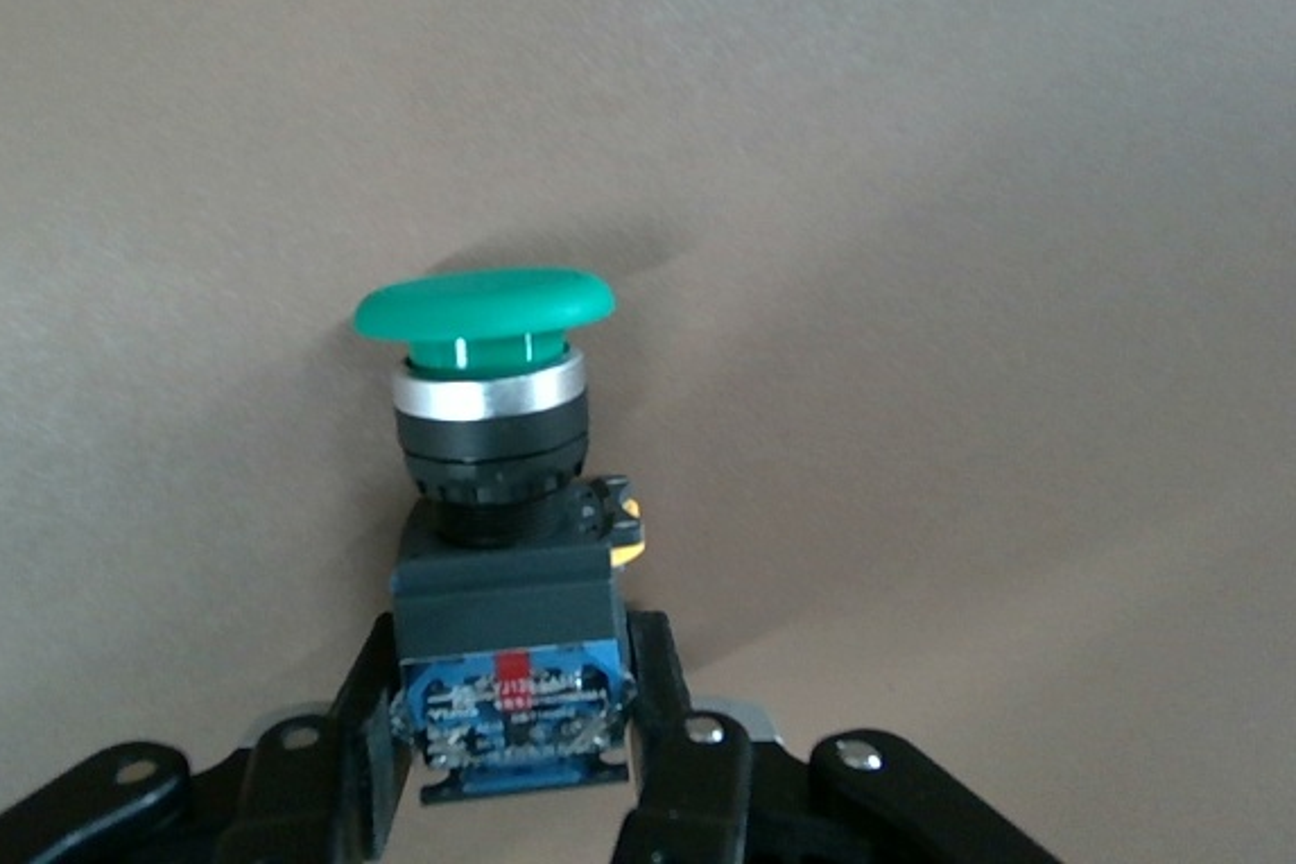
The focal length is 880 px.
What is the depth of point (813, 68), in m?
0.150
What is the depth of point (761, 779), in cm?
11.4
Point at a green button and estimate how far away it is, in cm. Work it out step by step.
Position in the image: (494, 322)
Edges: (353, 323), (591, 323)
Span in pixels = 591 − 353 = 238 px
Real span ≈ 3.5 cm
Depth = focal length × real span ÷ span in pixels = 880 × 3.5 ÷ 238 = 12.9 cm
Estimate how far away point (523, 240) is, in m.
0.149
